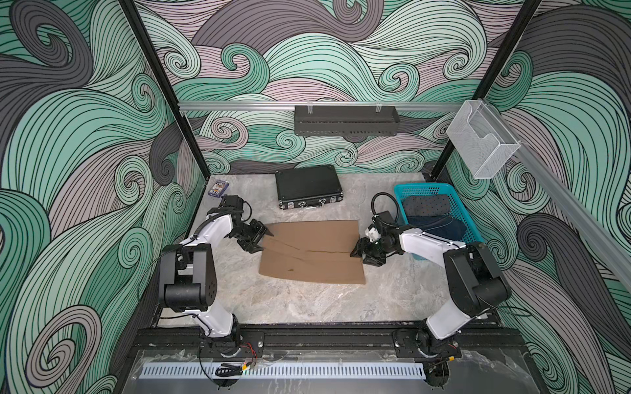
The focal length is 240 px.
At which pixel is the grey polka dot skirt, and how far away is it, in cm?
(432, 205), 103.0 cm
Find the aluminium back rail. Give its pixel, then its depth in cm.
(184, 105), 96.7 cm
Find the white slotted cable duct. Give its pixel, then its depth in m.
(146, 370), 0.713 m
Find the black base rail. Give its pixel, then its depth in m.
(149, 339), 0.767 m
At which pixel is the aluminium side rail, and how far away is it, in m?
(617, 255), 0.509 m
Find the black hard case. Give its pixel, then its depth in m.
(305, 187), 1.129 m
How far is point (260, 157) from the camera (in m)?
1.222
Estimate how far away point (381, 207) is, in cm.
111.2
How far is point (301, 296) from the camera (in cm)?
85.0
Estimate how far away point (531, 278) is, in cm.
73.9
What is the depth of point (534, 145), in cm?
72.7
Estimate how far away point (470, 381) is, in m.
0.700
